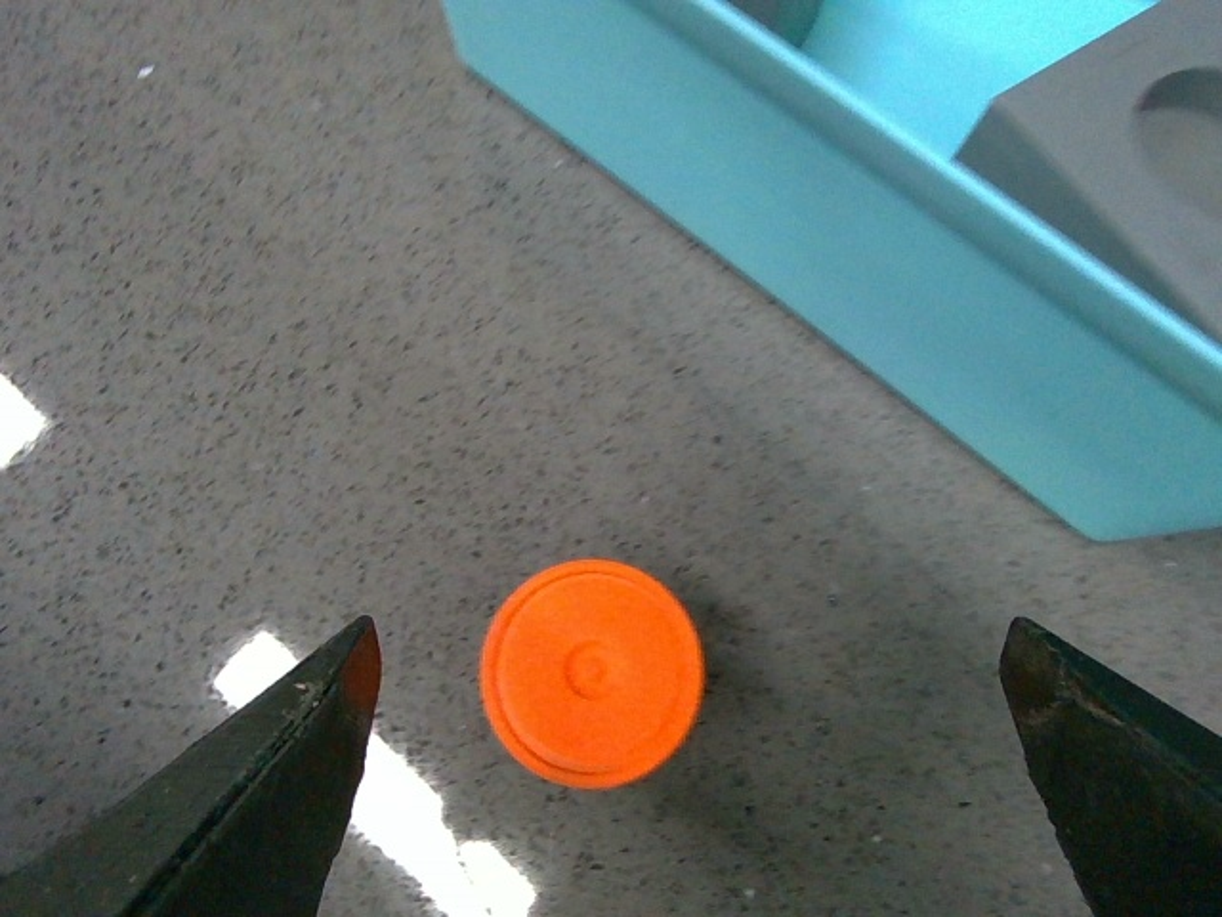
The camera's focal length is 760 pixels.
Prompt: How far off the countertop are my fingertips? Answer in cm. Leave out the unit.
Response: 13.5

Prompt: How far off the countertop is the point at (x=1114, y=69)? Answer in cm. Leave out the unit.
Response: 8.0

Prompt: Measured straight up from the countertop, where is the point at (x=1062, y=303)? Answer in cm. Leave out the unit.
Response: 8.8

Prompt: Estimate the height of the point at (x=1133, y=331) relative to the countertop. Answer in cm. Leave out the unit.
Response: 9.4

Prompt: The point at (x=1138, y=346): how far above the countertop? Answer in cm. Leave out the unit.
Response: 9.1

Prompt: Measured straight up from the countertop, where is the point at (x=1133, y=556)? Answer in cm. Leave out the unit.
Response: 0.0

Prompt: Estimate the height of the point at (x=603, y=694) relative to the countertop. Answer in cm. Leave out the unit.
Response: 8.0

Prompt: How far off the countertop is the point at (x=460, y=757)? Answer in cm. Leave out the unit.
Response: 0.0

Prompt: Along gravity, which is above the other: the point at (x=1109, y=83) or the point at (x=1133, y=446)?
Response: point at (x=1109, y=83)

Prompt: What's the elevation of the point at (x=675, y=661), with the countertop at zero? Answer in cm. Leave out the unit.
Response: 7.9

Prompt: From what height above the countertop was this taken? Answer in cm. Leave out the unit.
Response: 23.7

